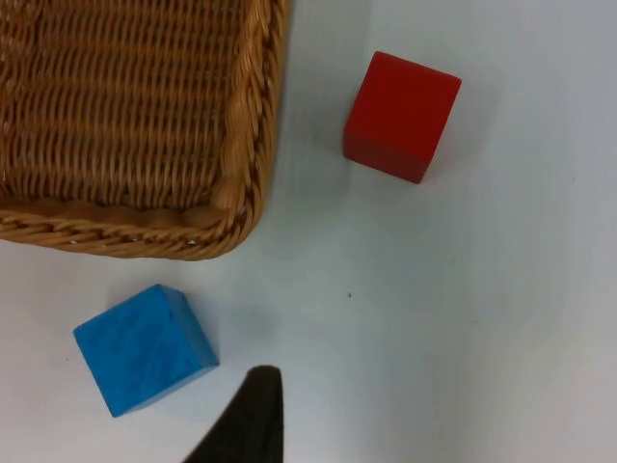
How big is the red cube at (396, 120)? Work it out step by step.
Actual size: about 6.2 cm
Edge pixels: (378, 169), (418, 64)
Apparent size = sqrt((418 - 378)^2 + (169 - 64)^2) = 112 px
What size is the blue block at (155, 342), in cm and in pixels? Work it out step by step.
Actual size: about 6.2 cm
Edge pixels: (92, 375), (197, 321)
Apparent size = sqrt((197 - 92)^2 + (375 - 321)^2) = 118 px
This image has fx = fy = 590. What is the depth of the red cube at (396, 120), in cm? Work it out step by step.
Depth = focal length * actual size / apparent size = 590 * 6.2 / 112 = 32.7 cm
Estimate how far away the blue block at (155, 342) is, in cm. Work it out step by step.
Depth = focal length * actual size / apparent size = 590 * 6.2 / 118 = 31.0 cm
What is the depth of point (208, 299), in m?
0.34
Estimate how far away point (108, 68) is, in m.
0.36
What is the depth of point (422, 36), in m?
0.37
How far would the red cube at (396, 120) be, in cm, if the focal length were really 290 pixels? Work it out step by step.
Depth = focal length * actual size / apparent size = 290 * 6.2 / 112 = 16.1 cm
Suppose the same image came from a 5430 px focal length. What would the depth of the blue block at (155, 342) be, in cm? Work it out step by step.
Depth = focal length * actual size / apparent size = 5430 * 6.2 / 118 = 285.3 cm
